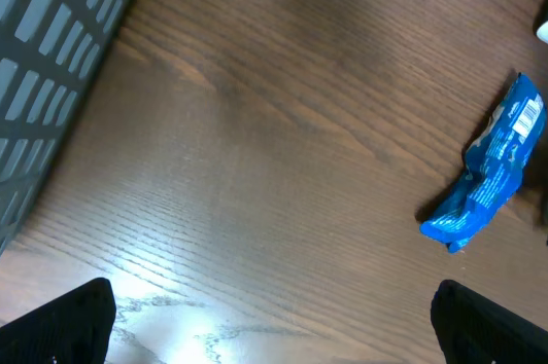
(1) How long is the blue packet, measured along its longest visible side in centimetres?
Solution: 16.4
